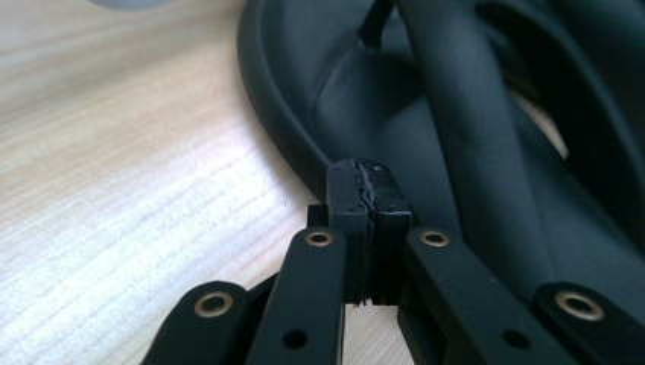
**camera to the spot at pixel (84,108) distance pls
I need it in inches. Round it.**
The distance from the camera to the spot at pixel (84,108) is 5in.

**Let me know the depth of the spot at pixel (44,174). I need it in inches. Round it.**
Looking through the camera, the spot at pixel (44,174) is about 5in away.

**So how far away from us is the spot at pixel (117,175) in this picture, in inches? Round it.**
The spot at pixel (117,175) lies at roughly 5in from the camera.

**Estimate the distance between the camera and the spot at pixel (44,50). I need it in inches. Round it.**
The image puts the spot at pixel (44,50) at a depth of 5in.

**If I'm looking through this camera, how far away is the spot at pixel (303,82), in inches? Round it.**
The distance between the lens and the spot at pixel (303,82) is 6in.

